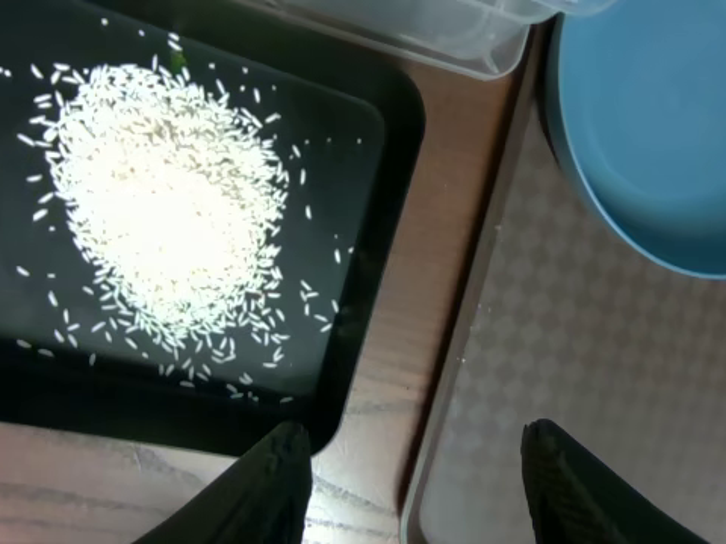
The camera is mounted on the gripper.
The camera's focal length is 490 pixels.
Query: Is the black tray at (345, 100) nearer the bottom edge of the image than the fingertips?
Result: no
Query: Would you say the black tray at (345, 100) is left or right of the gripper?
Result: left
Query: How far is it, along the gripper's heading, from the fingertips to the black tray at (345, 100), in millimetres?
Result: 186 millimetres
